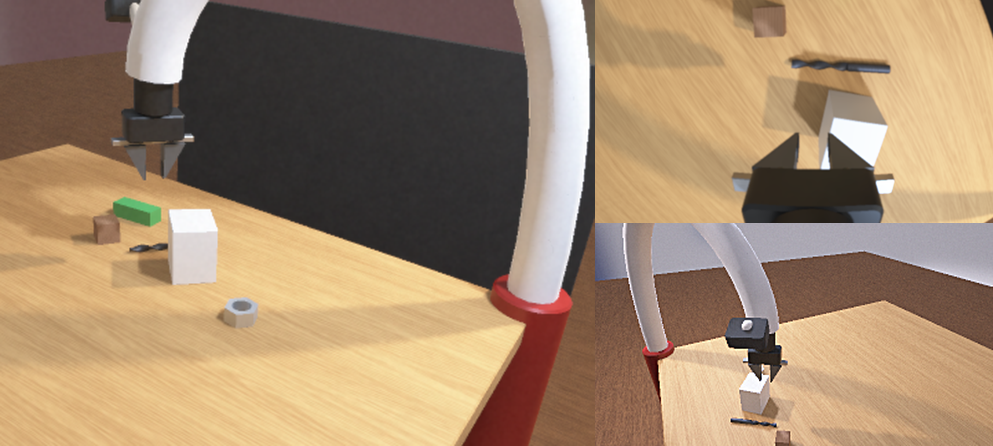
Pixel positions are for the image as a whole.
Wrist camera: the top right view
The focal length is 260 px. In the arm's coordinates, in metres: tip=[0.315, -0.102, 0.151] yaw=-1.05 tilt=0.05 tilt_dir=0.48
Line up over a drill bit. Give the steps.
Drill bit: at (843, 66)
Going straight down, the gripper lands at: (813, 86)
Gap right in the picture ≈ 0.031 m
Gap up in the picture ≈ 0.025 m
Picture right, in the arm's axes = (cos(yaw), sin(yaw)) = (cos(-1.05), sin(-1.05)) = (0.498, -0.867)
Picture up, in the arm's axes = (-sin(yaw), cos(yaw)) = (0.867, 0.498)
Move = gap right * picture right + gap up * picture up = 0.031 * (0.498, -0.867) + 0.025 * (0.867, 0.498) = (0.037, -0.014) m
New position = tip + move = (0.315, -0.102) + (0.037, -0.014) = (0.352, -0.116) m
Length of the move = sqrt(0.037^2 + (-0.014)^2) = 0.040 m
Lined up before moving (within 0.02 m)? 0.040 >= 0.02, so no
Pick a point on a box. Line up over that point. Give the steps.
Box: at (851, 125)
Going straight down, the gripper lands at: (813, 86)
Gap right in the picture ≈ 0.034 m
Gap up in the picture ≈ -0.011 m
Picture right, in the arm's axes = (cos(yaw), sin(yaw)) = (cos(-1.05), sin(-1.05)) = (0.498, -0.867)
Picture up, in the arm's axes = (-sin(yaw), cos(yaw)) = (0.867, 0.498)
Move = gap right * picture right + gap up * picture up = 0.034 * (0.498, -0.867) + (-0.011) * (0.867, 0.498) = (0.007, -0.035) m
New position = tip + move = (0.315, -0.102) + (0.007, -0.035) = (0.322, -0.137) m
Length of the move = sqrt(0.007^2 + (-0.035)^2) = 0.036 m
Lined up before moving (within 0.02 m)? 0.036 >= 0.02, so no
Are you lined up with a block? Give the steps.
Block: at (770, 21)
Going straight down, the gripper lands at: (813, 86)
Gap right in the picture ≈ -0.040 m
Gap up in the picture ≈ 0.073 m
Picture right, in the arm's axes = (cos(yaw), sin(yaw)) = (cos(-1.05), sin(-1.05)) = (0.498, -0.867)
Picture up, in the arm's axes = (-sin(yaw), cos(yaw)) = (0.867, 0.498)
Move = gap right * picture right + gap up * picture up = -0.040 * (0.498, -0.867) + 0.073 * (0.867, 0.498) = (0.043, 0.071) m
New position = tip + move = (0.315, -0.102) + (0.043, 0.071) = (0.358, -0.031) m
Length of the move = sqrt(0.043^2 + 0.071^2) = 0.083 m
Lined up (within 0.02 m)? 0.083 >= 0.02, so no
